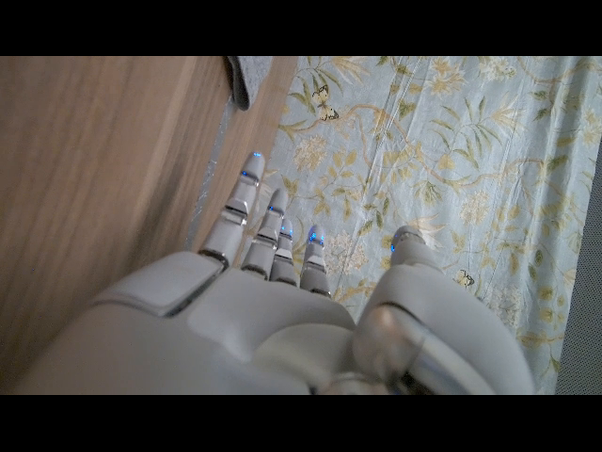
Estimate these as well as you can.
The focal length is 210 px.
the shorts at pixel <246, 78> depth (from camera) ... 0.217m
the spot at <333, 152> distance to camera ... 0.513m
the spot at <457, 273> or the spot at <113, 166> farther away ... the spot at <457, 273>
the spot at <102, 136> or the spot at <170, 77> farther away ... the spot at <170, 77>
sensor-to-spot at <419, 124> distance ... 0.529m
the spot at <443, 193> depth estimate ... 0.523m
